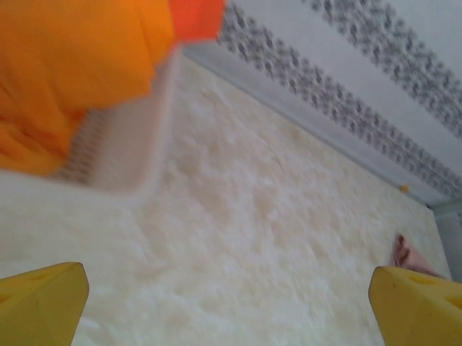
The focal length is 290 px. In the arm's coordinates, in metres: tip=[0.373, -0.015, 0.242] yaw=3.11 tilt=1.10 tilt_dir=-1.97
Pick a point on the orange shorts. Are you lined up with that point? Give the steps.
Orange shorts: at (72, 65)
Going straight down, the gripper lands at: (82, 315)
Gap right in the picture ≈ -0.071 m
Gap up in the picture ≈ 0.148 m
Picture right, in the arm's axes = (cos(yaw), sin(yaw)) = (cos(3.11), sin(3.11)) = (-1.000, 0.032)
Picture up, in the arm's axes = (-sin(yaw), cos(yaw)) = (-0.032, -1.000)
Move = gap right * picture right + gap up * picture up = -0.071 * (-1.000, 0.032) + 0.148 * (-0.032, -1.000) = (0.066, -0.150) m
Target = tip + move = (0.373, -0.015) + (0.066, -0.150) = (0.439, -0.165) m
Length of the move = sqrt(0.066^2 + (-0.150)^2) = 0.164 m
Lined up (within 0.02 m)? 0.164 >= 0.02, so no
